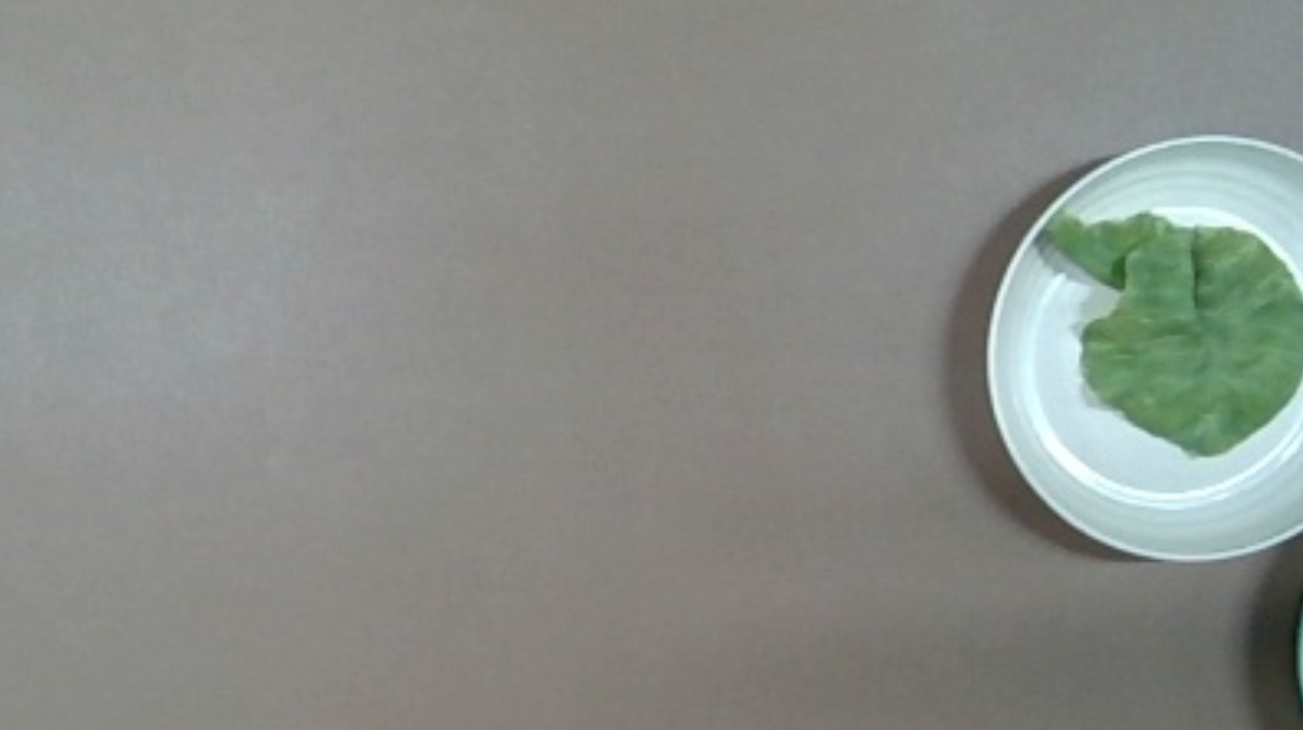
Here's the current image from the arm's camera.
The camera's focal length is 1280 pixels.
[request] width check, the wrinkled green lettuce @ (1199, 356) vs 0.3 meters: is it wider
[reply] No.
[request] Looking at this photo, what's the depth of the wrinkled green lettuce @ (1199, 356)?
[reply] About 60.3 centimeters from the camera.
